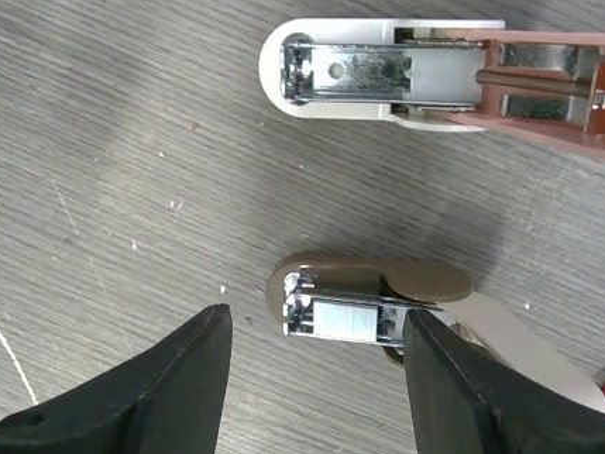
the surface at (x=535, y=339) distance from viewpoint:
13.9 cm
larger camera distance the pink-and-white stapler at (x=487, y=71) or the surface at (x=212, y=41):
The surface at (x=212, y=41)
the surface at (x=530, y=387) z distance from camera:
8.7 cm
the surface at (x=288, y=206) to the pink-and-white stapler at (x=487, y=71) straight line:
7.5 cm
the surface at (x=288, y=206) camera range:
18.3 cm
